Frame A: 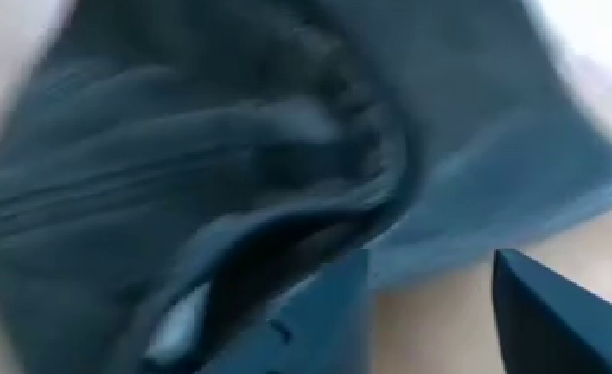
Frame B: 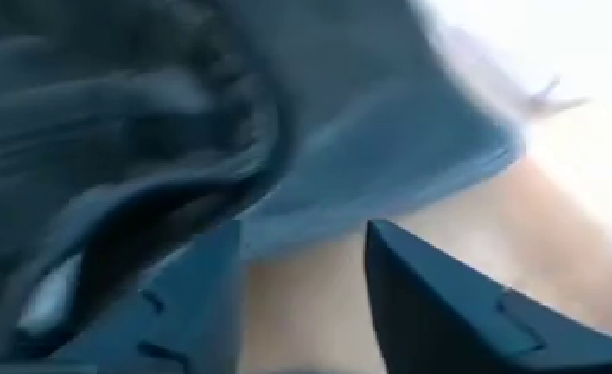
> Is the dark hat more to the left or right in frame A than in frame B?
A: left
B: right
B
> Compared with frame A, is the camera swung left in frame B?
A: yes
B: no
B
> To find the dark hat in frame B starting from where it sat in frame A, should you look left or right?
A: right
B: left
B
